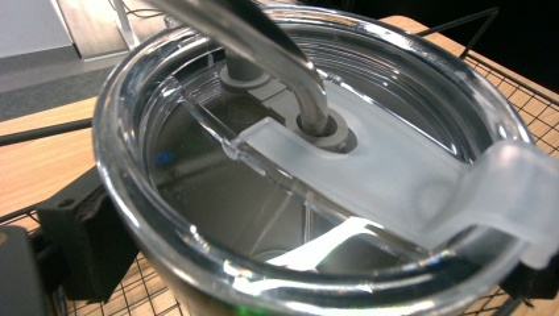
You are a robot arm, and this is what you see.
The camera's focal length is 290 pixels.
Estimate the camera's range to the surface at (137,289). around 0.18m
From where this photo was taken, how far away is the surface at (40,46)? around 1.29m
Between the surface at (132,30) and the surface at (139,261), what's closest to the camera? the surface at (139,261)
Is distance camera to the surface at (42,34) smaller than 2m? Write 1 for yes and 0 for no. 1
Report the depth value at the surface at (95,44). around 1.45m
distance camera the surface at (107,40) around 1.48m
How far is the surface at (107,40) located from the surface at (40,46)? around 0.29m
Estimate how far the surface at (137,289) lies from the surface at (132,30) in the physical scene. around 1.65m
